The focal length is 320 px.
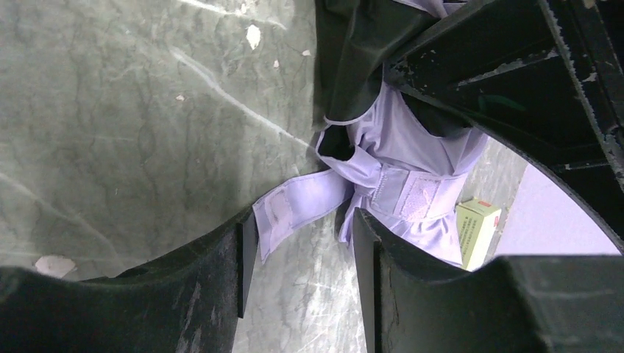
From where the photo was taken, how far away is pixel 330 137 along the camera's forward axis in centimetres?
16.1

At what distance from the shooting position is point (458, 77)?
0.120m

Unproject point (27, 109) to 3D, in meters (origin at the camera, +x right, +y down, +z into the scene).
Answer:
(-0.079, -0.018, 0.086)

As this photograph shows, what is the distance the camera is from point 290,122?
0.153 meters

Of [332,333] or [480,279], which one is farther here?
[332,333]

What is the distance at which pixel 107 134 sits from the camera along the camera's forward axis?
10.2 cm

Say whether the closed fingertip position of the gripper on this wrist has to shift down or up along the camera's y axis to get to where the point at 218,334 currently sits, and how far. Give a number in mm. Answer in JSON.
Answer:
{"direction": "down", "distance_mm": 26}

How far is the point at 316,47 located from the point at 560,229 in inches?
22.28

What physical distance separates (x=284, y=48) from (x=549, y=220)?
0.579 m

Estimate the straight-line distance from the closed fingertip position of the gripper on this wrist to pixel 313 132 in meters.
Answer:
0.044

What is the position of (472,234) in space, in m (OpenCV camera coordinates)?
(0.167, 0.065, 0.343)

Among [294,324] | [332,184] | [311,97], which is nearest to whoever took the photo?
[311,97]

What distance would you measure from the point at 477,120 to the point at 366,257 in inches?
2.73

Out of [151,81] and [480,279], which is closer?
[480,279]

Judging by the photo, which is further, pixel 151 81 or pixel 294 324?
pixel 294 324

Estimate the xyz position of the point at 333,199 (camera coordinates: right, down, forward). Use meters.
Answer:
(0.009, 0.015, 0.189)

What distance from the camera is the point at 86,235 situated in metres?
0.106

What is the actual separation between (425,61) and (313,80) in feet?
0.173

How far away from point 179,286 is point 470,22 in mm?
114

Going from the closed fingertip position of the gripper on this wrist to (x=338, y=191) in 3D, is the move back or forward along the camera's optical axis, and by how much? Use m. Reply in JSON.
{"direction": "forward", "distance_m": 0.040}

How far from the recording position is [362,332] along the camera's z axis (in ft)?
0.938

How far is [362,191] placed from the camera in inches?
6.94

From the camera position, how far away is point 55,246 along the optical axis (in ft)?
0.331

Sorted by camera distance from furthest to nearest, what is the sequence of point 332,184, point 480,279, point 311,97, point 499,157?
point 499,157 → point 332,184 → point 311,97 → point 480,279

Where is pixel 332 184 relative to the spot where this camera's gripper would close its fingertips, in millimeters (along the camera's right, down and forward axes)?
(14, -13, 34)

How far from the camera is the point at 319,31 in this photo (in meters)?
0.147

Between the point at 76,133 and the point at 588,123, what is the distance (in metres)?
0.155
